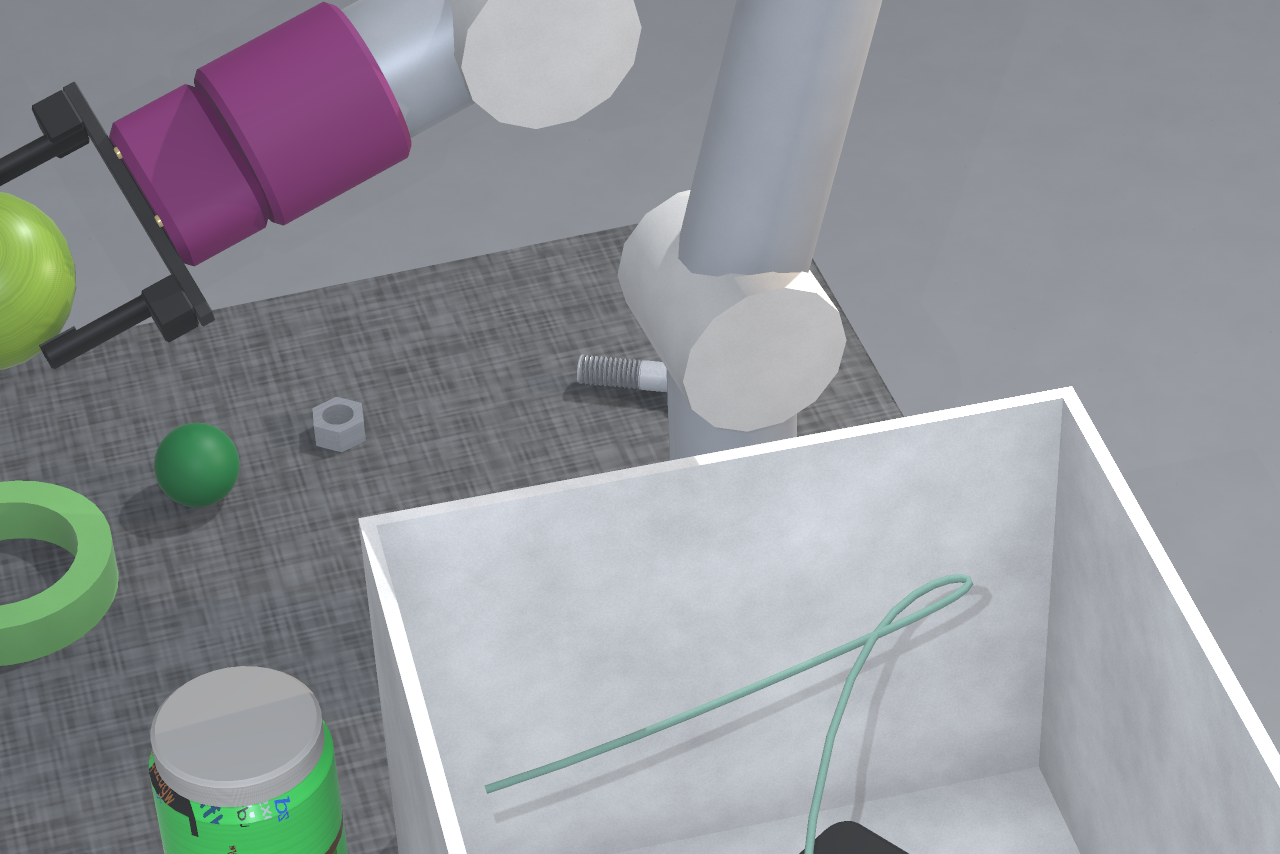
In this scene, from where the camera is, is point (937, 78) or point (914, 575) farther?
point (937, 78)

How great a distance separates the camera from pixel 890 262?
9.260 ft

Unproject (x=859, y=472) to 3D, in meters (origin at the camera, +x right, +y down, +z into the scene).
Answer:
(0.090, 0.019, 1.310)

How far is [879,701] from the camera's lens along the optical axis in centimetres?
139.8

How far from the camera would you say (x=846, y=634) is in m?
1.367

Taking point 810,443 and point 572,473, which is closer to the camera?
point 810,443

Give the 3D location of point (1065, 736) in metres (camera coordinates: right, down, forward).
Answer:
(0.187, 0.136, 1.398)

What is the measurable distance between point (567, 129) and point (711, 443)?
5.247 ft

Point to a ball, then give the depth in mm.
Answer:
(196, 465), 1584 mm

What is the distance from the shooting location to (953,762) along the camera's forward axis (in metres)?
1.434

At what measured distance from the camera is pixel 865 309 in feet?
9.093

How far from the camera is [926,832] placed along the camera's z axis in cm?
142.1

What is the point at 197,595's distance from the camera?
1.563m

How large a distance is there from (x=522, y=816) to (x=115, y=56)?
6.146 feet

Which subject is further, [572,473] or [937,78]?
[937,78]

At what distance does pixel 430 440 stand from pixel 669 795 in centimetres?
31.5

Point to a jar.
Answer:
(245, 767)

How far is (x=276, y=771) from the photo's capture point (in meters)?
1.283

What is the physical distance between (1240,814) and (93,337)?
48.0cm
